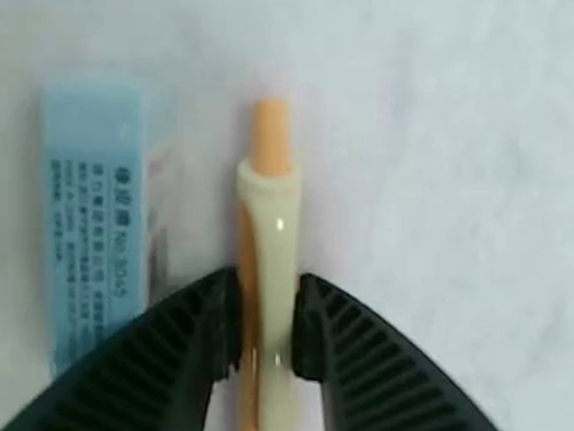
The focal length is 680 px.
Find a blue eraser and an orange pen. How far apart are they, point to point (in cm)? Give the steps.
Blue eraser: at (101, 217), depth ≈ 12.0 cm
Orange pen: at (268, 242), depth ≈ 13.1 cm
Difference across the image ≈ 2.9 cm
Depth difference = 13.1 - 12.0 = 1.1 cm
Total distance = √(difference across the image² + depth difference²) = √(2.9² + 1.1²) = 3.1 cm
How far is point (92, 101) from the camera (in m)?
0.114
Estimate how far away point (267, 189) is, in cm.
12.7
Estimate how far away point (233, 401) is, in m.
0.147
